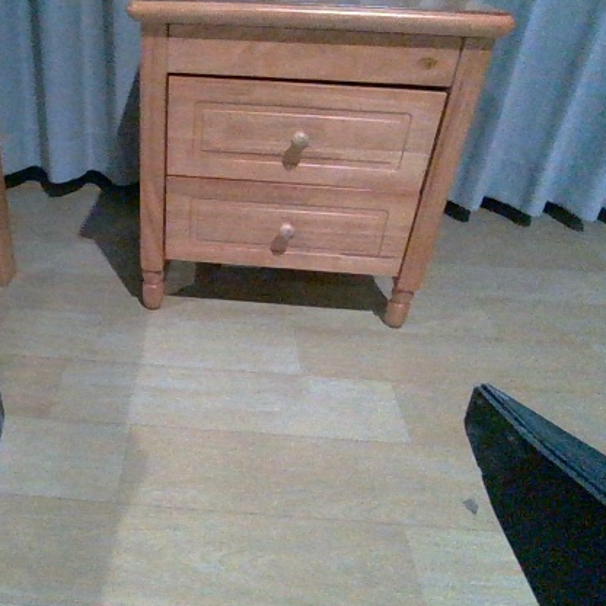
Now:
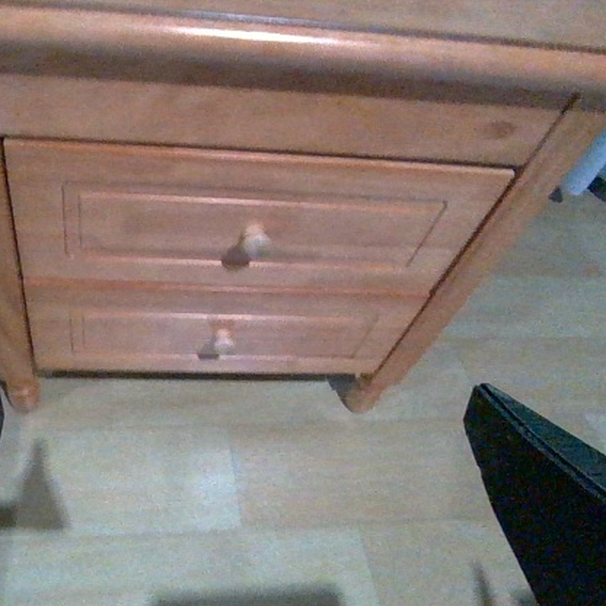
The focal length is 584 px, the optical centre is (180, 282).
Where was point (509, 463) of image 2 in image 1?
on the gripper
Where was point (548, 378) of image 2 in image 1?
out of view
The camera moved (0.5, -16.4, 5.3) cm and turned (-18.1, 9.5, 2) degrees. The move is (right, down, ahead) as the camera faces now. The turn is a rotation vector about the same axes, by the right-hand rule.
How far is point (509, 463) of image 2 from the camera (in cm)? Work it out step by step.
Match in image 1: it moves with the camera, so can't triangulate
Estimated depth ≈ 8.9 cm
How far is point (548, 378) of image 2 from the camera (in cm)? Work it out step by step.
Match in image 1: out of view, so can't triangulate
Estimated depth ≈ 80.2 cm
